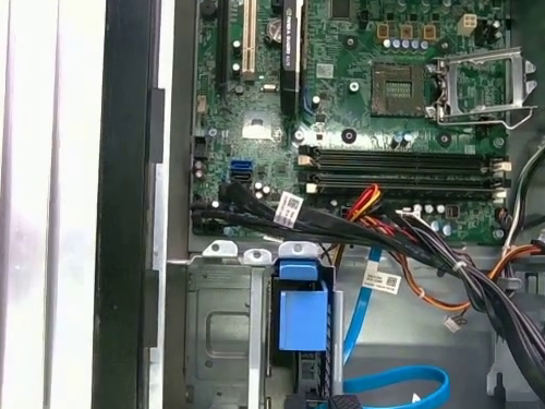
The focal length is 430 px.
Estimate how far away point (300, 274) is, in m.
0.189
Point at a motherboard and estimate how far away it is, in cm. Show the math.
Position in the image: (380, 92)
Opposite edges: (195, 103), (487, 113)
Size in the image = √((487 - 195)² + (113 - 103)²) = 292 px
Real size ≈ 22.0 cm
Depth = focal length × real size / size in the image = 430 × 22.0 / 292 = 32.4 cm
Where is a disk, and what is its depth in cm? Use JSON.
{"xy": [303, 315], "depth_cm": 19.0}
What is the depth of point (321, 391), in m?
0.196
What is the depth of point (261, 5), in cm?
33.4
